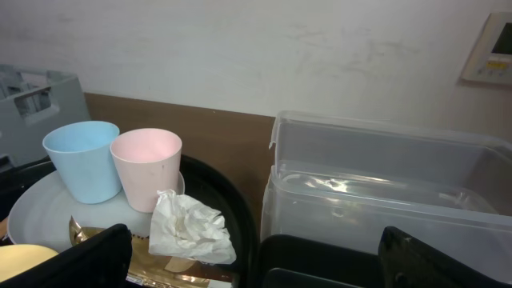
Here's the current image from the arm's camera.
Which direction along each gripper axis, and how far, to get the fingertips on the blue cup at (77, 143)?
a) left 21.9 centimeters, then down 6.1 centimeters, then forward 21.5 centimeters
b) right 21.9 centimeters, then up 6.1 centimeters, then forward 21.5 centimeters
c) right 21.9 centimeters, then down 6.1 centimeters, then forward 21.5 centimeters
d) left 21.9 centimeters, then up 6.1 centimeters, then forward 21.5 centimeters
a
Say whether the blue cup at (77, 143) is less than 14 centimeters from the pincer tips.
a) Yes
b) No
b
